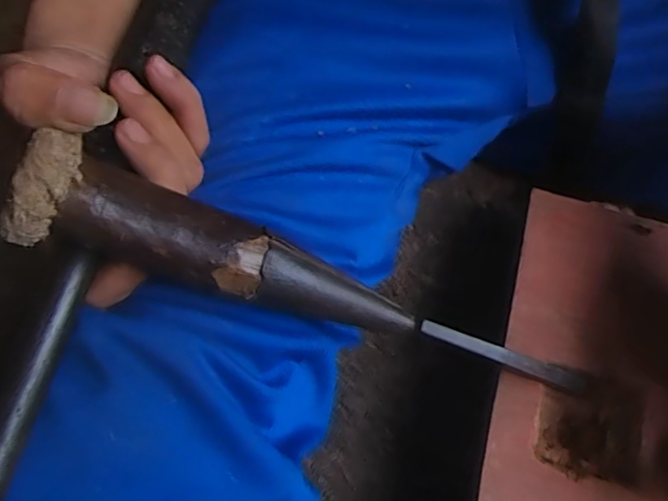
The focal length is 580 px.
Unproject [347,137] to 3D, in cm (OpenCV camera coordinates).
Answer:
(0.7, -5.8, 29.7)

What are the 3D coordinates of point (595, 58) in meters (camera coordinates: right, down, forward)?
(0.134, -0.098, 0.294)

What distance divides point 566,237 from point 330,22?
0.582ft

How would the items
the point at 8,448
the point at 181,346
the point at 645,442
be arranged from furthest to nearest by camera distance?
the point at 645,442, the point at 181,346, the point at 8,448

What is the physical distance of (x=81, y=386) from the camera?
0.22 meters

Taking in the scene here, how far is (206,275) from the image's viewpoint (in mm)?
221

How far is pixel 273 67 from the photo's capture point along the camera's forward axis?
0.986ft

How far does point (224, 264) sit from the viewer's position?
22.1cm

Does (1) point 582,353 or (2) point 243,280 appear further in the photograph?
(1) point 582,353

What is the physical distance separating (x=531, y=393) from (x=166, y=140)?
8.31 inches

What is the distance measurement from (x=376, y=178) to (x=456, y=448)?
0.16 m

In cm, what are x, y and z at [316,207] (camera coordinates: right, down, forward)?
(-0.8, -2.1, 27.9)

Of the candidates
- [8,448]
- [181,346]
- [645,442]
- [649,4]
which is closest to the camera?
[8,448]

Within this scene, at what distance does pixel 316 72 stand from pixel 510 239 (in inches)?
6.54

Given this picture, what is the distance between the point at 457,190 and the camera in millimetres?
416

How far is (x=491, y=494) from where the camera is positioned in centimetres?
26.1

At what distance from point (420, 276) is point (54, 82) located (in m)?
0.25

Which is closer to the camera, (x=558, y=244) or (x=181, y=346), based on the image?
(x=181, y=346)

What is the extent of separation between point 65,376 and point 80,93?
0.10 m

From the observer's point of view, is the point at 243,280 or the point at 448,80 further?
the point at 448,80

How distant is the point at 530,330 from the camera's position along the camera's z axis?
0.984 ft

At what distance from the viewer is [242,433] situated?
9.06 inches

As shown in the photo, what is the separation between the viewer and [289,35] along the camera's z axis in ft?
1.00
